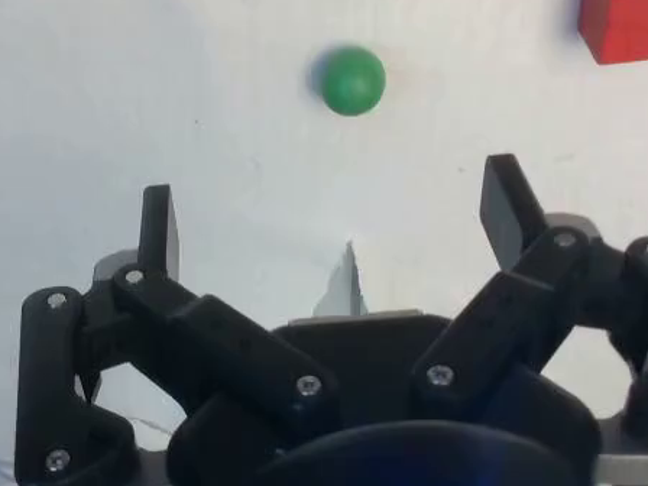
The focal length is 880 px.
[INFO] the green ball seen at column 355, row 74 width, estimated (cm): 4.0
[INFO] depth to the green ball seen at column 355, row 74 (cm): 55.0
